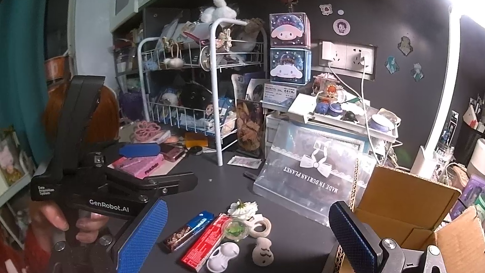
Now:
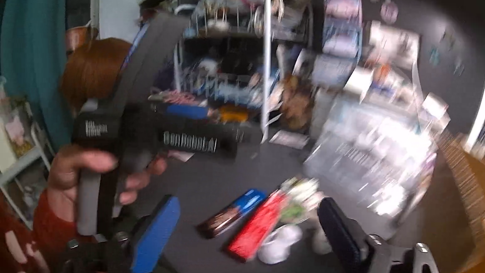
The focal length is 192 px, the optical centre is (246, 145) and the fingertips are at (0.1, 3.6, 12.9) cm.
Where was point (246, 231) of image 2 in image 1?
[195, 247]
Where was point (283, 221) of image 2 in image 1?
[227, 238]
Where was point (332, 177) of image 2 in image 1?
[282, 195]
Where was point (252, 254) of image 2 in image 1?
[200, 265]
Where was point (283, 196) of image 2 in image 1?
[227, 218]
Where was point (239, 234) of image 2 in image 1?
[190, 249]
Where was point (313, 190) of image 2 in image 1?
[253, 212]
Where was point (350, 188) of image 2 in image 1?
[299, 204]
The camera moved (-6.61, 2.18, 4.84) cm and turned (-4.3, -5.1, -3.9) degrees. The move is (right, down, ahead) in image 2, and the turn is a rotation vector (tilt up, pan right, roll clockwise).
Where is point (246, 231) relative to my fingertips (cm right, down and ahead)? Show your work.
Match in image 1: (195, 247)
Lens distortion: too large to triangulate
Depth ≈ 23.8 cm
Right of the camera ≈ -0.1 cm
Down from the camera ≈ 11.5 cm
Offset = (right, down, depth) - fingertips = (-0.1, 11.5, 23.8) - (0.1, 3.6, 12.9) = (-0.2, 7.9, 10.9) cm
Between the fingers? no
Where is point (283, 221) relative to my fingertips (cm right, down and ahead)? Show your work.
Match in image 1: (227, 238)
Lens distortion: too large to triangulate
Depth ≈ 25.5 cm
Right of the camera ≈ 5.2 cm
Down from the camera ≈ 10.9 cm
Offset = (right, down, depth) - fingertips = (5.2, 10.9, 25.5) - (0.1, 3.6, 12.9) = (5.1, 7.3, 12.6) cm
Between the fingers? no
